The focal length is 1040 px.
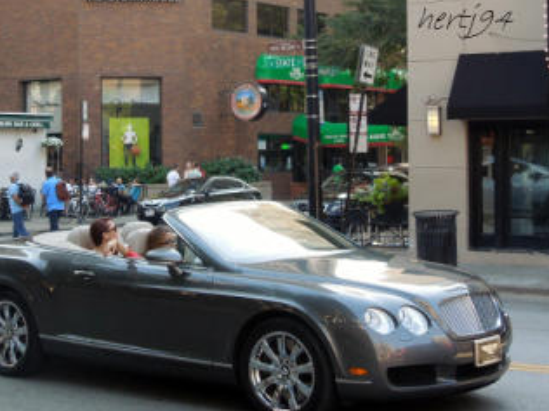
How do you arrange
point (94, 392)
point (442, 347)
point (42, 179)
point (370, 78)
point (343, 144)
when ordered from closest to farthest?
1. point (442, 347)
2. point (94, 392)
3. point (370, 78)
4. point (42, 179)
5. point (343, 144)

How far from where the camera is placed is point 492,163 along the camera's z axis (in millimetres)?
18520

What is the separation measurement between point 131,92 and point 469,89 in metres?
26.5

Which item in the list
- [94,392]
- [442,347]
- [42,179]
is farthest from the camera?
[42,179]

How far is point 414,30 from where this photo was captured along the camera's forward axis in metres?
19.0

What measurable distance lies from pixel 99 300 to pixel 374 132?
44.5m

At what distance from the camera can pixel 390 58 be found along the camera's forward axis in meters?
37.6

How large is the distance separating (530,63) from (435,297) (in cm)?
1189

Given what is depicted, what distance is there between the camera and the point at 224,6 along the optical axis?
45211 mm

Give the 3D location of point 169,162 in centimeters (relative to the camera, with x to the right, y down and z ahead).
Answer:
(-436, -180, 4303)

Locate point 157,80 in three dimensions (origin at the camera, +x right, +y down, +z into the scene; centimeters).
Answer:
(-487, -520, 4289)

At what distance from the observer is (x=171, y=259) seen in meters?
7.23

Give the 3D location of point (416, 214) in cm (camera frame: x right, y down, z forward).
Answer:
(222, 13, 1676)

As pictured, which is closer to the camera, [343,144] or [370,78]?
[370,78]

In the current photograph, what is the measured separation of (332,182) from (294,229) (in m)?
22.5

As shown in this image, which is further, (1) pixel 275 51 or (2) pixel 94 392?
(1) pixel 275 51

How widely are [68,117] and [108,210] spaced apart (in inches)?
341

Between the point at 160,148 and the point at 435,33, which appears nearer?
the point at 435,33

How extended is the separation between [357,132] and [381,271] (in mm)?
10929

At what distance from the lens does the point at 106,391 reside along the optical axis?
783 cm

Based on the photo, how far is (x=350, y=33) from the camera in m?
35.9

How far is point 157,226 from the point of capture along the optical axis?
301 inches

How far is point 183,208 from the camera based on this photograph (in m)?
7.90
